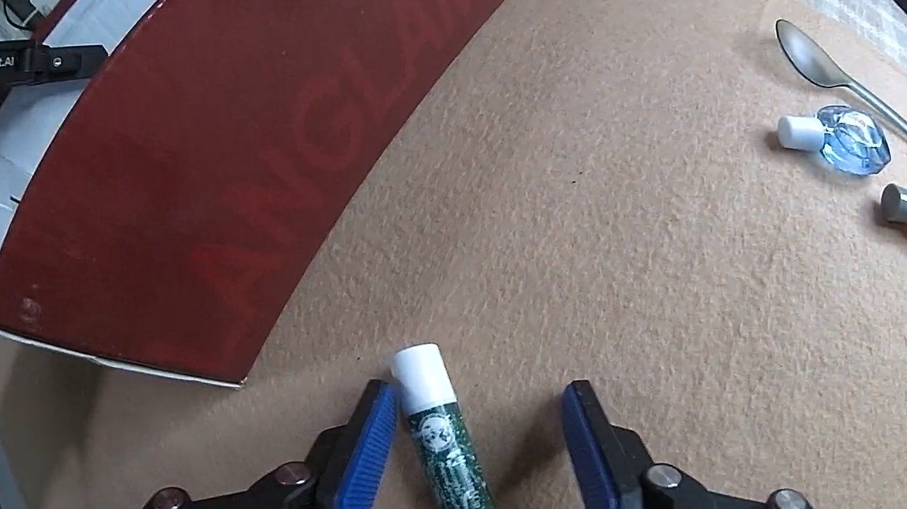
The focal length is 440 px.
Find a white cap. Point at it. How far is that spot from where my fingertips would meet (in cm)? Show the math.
Where the fingertips would meet: at (480, 399), depth ≈ 12.9 cm
White cap: at (424, 379), depth ≈ 11.8 cm
Ahead = object depth - fingertip depth = 11.8 - 12.9 = -1.1 cm
Right of the fingertips ≈ -1.6 cm
Down from the fingertips ≈ -0.9 cm
Total distance = sqrt(ahead^2 + right^2 + down^2) = sqrt((-1.1)^2 + (-1.6)^2 + (-0.9)^2) = 2.1 cm
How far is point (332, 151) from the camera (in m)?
0.134
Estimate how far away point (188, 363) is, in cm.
11.1
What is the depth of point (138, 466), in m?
0.137
